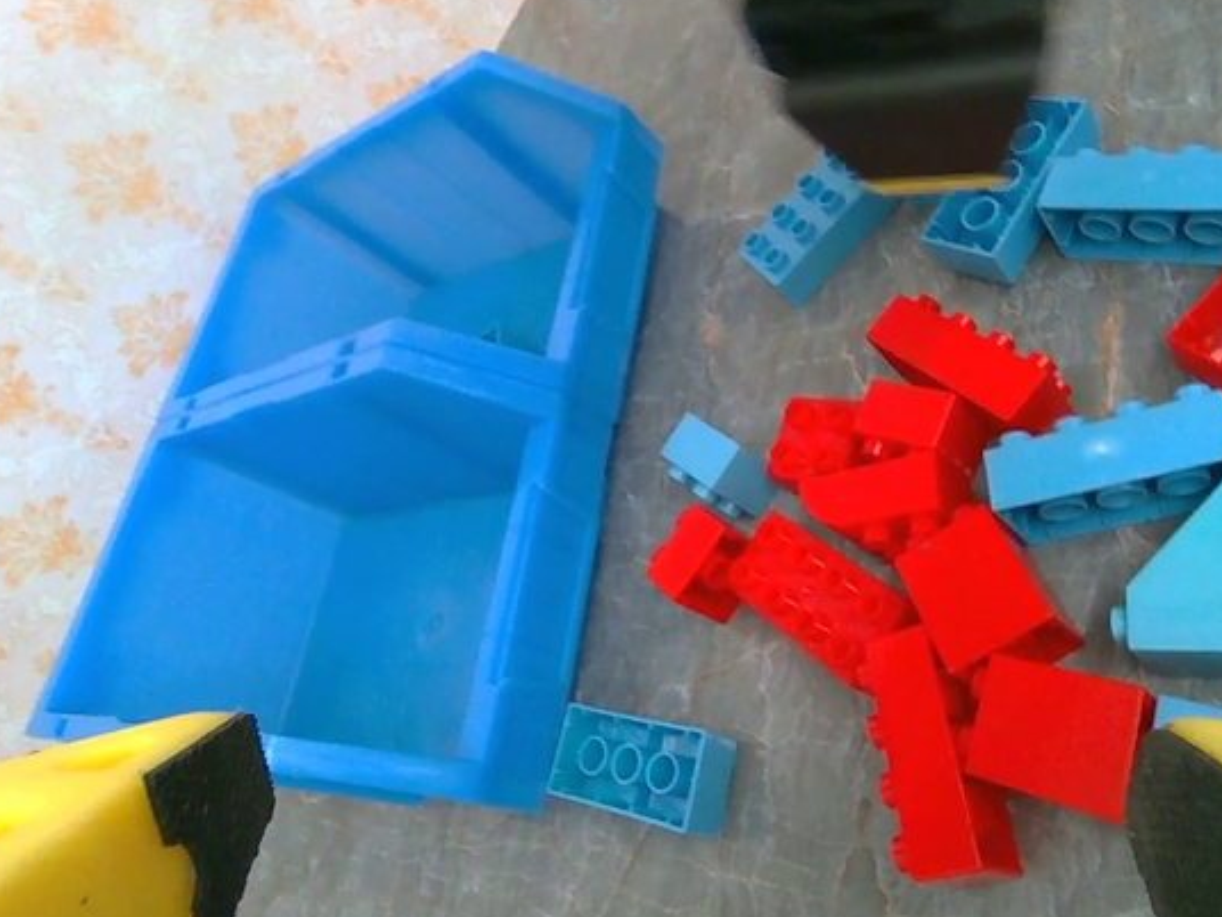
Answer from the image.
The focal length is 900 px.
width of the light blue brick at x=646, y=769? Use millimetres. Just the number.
32

